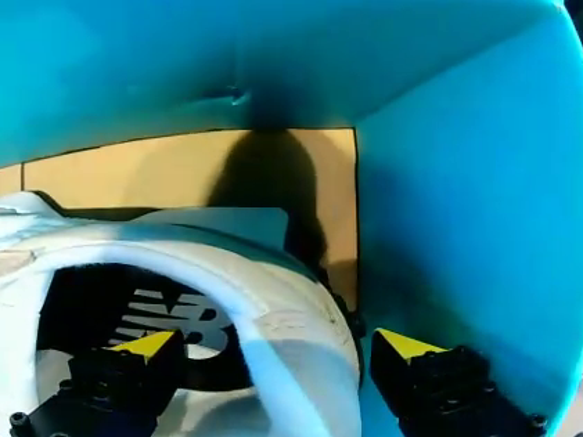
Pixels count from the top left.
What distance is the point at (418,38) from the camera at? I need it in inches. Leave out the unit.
2.4
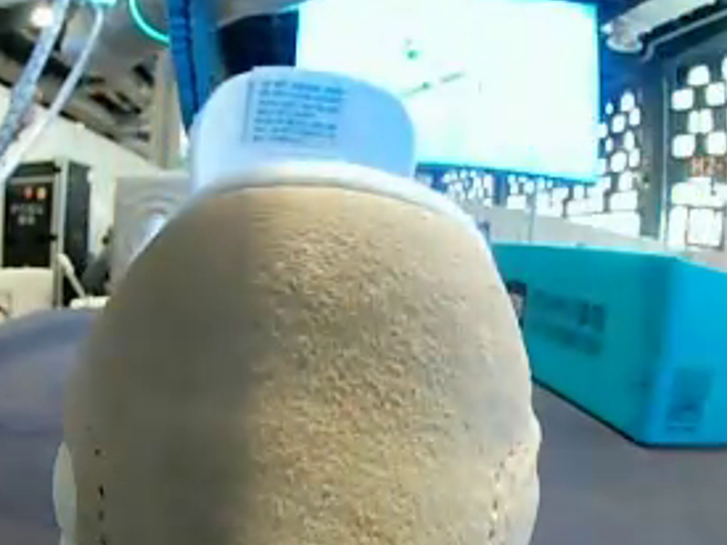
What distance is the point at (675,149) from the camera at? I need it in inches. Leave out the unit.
226.6
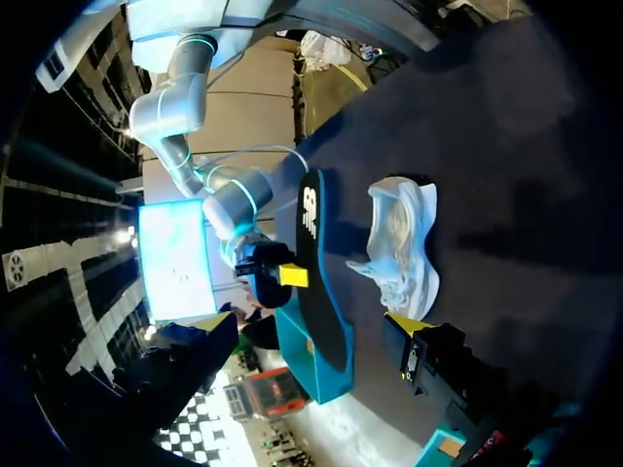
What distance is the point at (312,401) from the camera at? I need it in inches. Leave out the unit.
107.8
